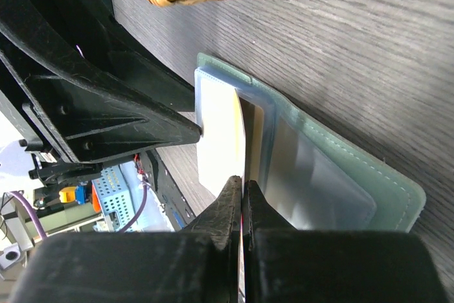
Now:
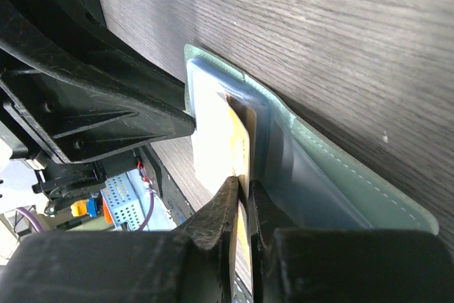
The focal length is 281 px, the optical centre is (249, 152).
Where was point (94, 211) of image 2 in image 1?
[83, 198]
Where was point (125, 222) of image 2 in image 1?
[114, 212]
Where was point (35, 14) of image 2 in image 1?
[63, 14]
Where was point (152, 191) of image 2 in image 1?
[146, 184]
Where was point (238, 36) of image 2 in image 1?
[256, 54]
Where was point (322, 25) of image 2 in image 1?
[337, 60]
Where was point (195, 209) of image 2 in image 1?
[191, 206]
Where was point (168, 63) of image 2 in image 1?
[180, 66]
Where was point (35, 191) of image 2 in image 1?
[32, 177]
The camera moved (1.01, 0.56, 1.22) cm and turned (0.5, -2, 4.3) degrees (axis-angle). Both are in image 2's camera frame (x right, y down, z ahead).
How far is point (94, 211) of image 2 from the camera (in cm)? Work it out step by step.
Match in image 1: (83, 198)
Lens distortion: small
With the camera's turn undone = (83, 198) rotated by (-0.5, 2, -4.3) degrees = (100, 211)
Shift in x = 100 − 94 = 6 px, too small to triangulate
Depth by eye ≈ 86.6 cm
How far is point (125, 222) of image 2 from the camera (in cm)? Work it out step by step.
Match in image 1: (114, 212)
Lens distortion: small
With the camera's turn undone = (114, 212) rotated by (-0.5, 2, -4.3) degrees = (130, 223)
Shift in x = 130 − 125 = 5 px, too small to triangulate
Depth by eye ≈ 78.3 cm
